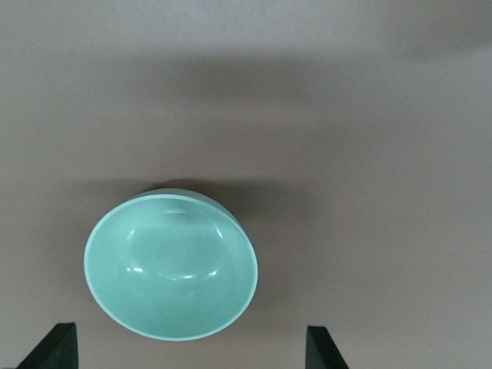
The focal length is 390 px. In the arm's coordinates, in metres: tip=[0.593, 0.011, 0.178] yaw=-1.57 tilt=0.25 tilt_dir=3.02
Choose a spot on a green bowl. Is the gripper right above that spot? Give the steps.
Green bowl: at (170, 260)
Where the gripper would land: (212, 186)
Offset right in the image ~ -0.038 m
Offset up in the image ~ -0.069 m
Image right, in the arm's axes = (cos(yaw), sin(yaw)) = (cos(-1.57), sin(-1.57)) = (0.001, -1.000)
Image up, in the arm's axes = (-sin(yaw), cos(yaw)) = (1.000, 0.001)
Move = offset right * image right + offset up * image up = -0.038 * (0.001, -1.000) + (-0.069) * (1.000, 0.001) = (-0.069, 0.038) m
New position = tip + move = (0.593, 0.011) + (-0.069, 0.038) = (0.524, 0.049) m
Length of the move = sqrt((-0.069)**2 + 0.038**2) = 0.079 m
Lined up (within 0.02 m)? 0.079 >= 0.02, so no
